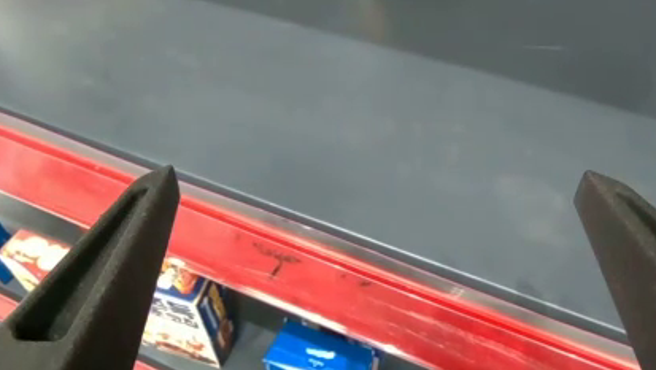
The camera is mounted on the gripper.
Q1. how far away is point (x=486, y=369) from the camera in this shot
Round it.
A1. 0.23 m

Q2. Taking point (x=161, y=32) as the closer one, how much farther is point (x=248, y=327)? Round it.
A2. 0.28 m

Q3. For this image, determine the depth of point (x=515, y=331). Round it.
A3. 0.21 m

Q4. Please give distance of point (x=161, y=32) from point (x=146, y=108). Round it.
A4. 0.07 m

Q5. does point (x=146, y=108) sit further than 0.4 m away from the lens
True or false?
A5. False

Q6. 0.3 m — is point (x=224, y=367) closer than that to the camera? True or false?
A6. False

